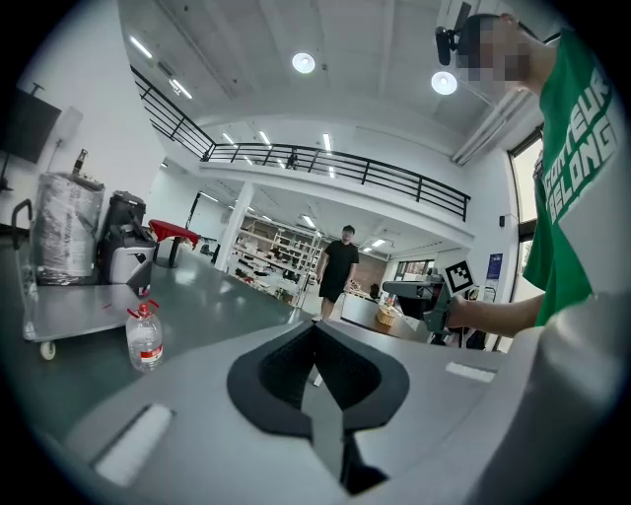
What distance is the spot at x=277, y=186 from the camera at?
3.280 metres
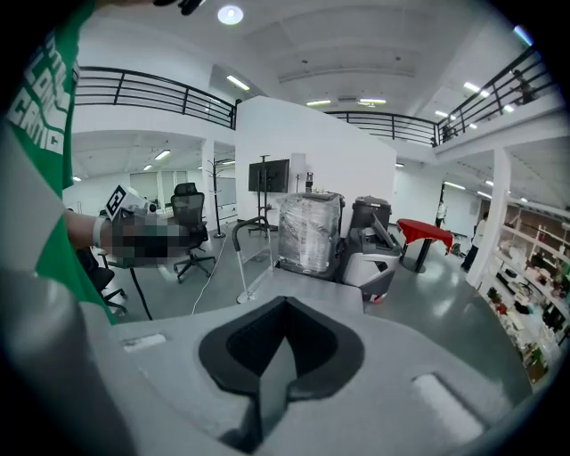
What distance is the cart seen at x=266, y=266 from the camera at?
1.557 metres
